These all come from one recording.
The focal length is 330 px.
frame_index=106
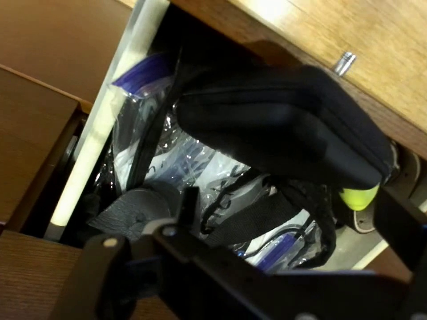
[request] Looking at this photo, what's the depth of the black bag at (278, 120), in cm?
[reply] 17.3 cm
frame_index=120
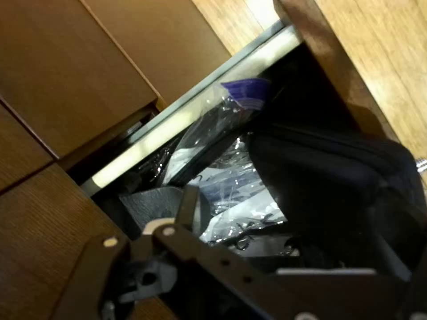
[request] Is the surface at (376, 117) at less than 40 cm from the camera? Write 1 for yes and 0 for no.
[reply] 1
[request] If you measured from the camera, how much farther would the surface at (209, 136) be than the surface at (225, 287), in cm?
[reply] 17.7 cm
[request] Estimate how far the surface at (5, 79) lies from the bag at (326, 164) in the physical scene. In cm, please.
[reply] 24.5 cm
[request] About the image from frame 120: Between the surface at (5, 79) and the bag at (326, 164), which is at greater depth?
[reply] the surface at (5, 79)
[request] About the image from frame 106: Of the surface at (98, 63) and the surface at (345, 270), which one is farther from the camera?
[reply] the surface at (98, 63)
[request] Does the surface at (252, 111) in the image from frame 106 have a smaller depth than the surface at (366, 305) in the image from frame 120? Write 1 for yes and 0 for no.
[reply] 0
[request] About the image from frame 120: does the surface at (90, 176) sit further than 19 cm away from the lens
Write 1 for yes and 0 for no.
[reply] 1
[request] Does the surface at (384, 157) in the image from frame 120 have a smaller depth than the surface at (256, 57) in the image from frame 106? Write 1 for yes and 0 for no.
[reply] 1
